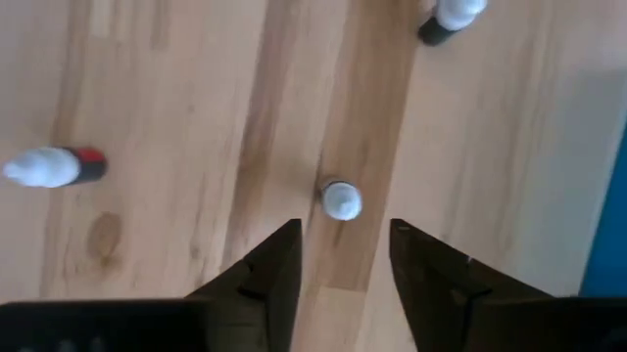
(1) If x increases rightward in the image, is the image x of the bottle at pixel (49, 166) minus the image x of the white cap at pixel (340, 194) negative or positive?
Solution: negative
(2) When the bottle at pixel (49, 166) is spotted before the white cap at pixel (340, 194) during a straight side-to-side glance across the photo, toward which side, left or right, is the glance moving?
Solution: right
